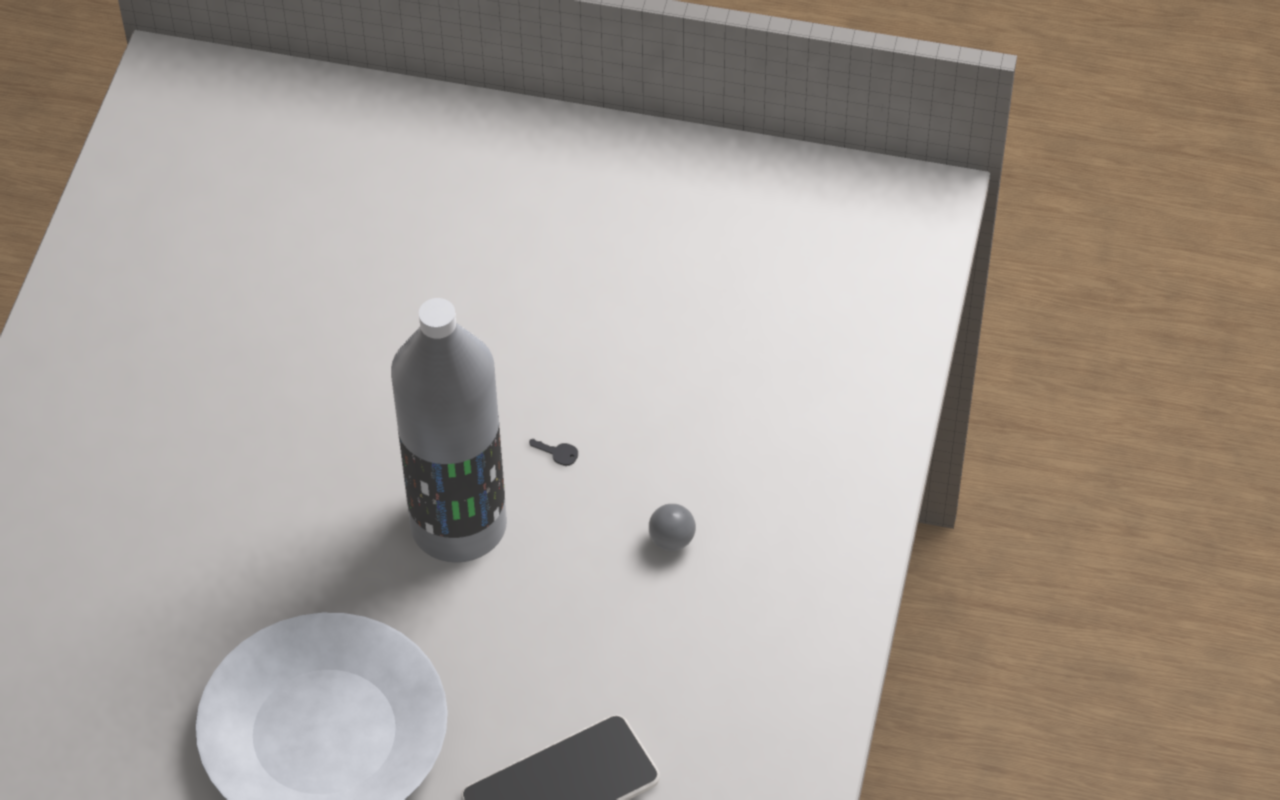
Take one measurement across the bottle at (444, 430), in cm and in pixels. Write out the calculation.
Actual size ≈ 8.7 cm
Edge pixels: (398, 434), (499, 426)
Apparent size = √((499 − 398)² + (434 − 426)²) = 101 px
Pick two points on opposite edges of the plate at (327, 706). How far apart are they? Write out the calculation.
Actual size ≈ 21.3 cm
Edge pixels: (199, 706), (446, 706)
Apparent size = 446 − 199 = 247 px
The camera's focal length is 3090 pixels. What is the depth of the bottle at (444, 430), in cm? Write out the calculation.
Distance from the camera = focal length × actual size ÷ apparent size = 3090 × 8.7 ÷ 101 = 266.2 cm
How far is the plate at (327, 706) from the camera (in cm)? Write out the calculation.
Distance from the camera = focal length × actual size ÷ apparent size = 3090 × 21.3 ÷ 247 = 266.5 cm
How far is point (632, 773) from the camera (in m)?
2.63
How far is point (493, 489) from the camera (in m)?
2.71
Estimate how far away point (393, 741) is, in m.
2.66
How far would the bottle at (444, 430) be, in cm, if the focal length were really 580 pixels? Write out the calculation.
Distance from the camera = focal length × actual size ÷ apparent size = 580 × 8.7 ÷ 101 = 50.0 cm
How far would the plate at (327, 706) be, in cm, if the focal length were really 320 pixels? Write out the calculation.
Distance from the camera = focal length × actual size ÷ apparent size = 320 × 21.3 ÷ 247 = 27.6 cm
